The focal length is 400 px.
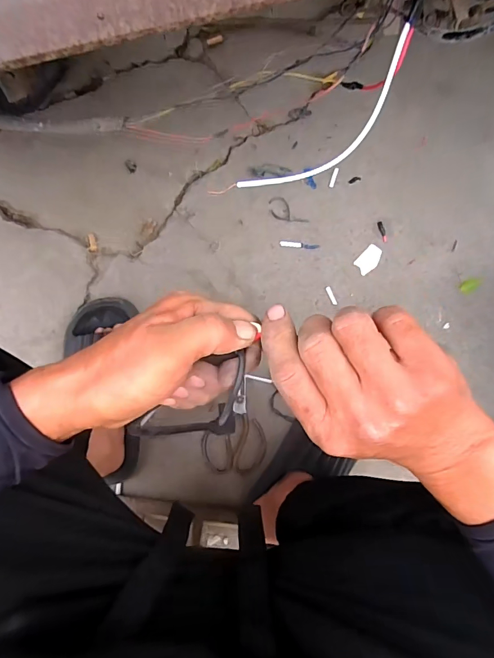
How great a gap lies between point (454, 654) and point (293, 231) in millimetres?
604

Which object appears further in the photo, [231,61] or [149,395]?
[231,61]

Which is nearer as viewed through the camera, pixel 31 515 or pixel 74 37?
pixel 74 37

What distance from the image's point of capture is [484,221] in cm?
78.5

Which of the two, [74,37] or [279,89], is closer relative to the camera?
[74,37]

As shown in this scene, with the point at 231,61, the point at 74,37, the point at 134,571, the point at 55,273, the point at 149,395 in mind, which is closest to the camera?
the point at 149,395

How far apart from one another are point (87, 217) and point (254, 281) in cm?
30.8

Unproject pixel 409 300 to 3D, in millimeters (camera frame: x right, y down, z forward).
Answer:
(303, -53, 747)

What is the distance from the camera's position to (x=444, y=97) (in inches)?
31.10

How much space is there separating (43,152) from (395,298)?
677 mm

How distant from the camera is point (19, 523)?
1.043 feet

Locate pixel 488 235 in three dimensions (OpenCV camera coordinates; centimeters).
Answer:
(47.0, -18.2, 78.0)

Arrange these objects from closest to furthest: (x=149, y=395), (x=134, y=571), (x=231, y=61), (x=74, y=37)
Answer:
(x=149, y=395), (x=74, y=37), (x=134, y=571), (x=231, y=61)

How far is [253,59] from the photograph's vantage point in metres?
0.74

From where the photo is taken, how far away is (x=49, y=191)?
691mm

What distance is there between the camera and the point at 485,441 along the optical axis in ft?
0.78

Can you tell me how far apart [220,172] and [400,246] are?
362 mm

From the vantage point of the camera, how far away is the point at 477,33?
12.44 inches

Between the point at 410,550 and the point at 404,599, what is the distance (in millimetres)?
46

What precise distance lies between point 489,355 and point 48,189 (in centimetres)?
86.2

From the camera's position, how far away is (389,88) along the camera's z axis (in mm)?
376

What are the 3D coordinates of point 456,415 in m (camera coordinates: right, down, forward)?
(0.115, 0.048, 0.222)

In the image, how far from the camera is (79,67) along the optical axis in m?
0.68
